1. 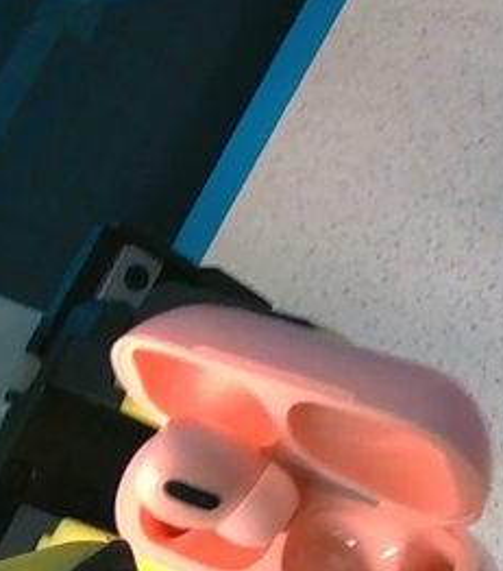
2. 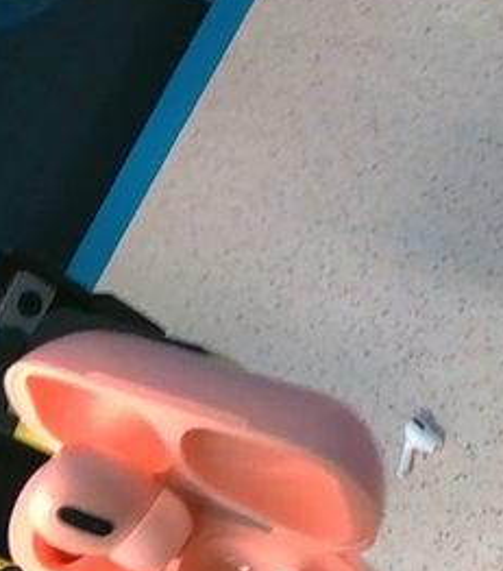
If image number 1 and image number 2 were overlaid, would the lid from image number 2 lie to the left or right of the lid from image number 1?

left

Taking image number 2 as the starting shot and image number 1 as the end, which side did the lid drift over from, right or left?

left

